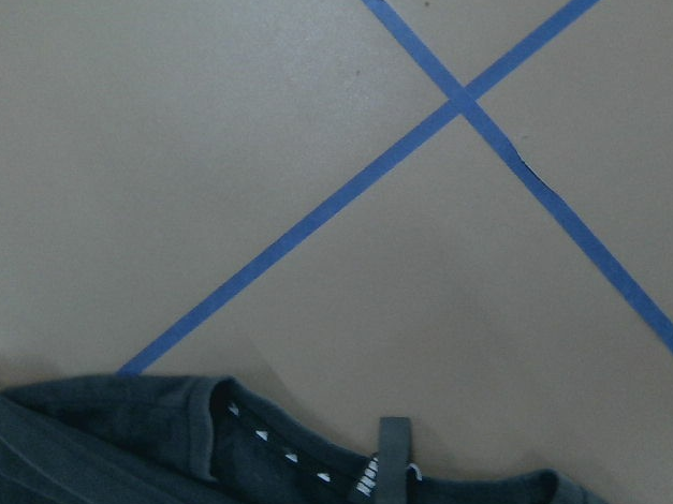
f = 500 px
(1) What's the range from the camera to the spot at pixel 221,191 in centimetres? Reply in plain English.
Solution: About 29.4 centimeters.
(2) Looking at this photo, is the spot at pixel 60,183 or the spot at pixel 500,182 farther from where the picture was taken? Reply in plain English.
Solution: The spot at pixel 60,183 is deeper.
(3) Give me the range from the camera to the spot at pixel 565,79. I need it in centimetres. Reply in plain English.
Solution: 26.8 centimeters from the camera.
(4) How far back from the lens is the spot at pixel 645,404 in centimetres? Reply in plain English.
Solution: It's roughly 24.7 centimeters from the lens.
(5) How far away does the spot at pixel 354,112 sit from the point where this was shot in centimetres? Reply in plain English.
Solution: Roughly 28.6 centimeters.
